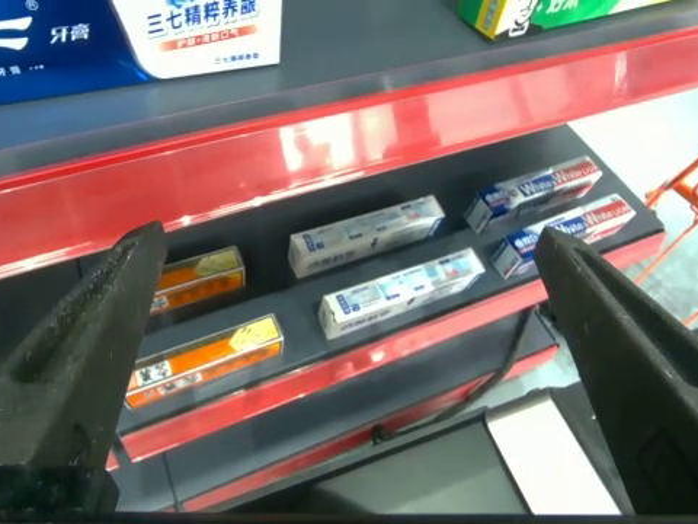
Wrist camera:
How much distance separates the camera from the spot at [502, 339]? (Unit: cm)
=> 107.4 cm
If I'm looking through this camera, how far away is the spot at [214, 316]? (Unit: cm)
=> 58.8 cm
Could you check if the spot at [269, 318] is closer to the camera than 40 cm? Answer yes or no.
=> no
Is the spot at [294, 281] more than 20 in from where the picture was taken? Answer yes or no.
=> yes
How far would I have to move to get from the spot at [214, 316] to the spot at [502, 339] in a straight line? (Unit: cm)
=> 71.2 cm
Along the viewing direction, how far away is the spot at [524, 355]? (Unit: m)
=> 1.075 m
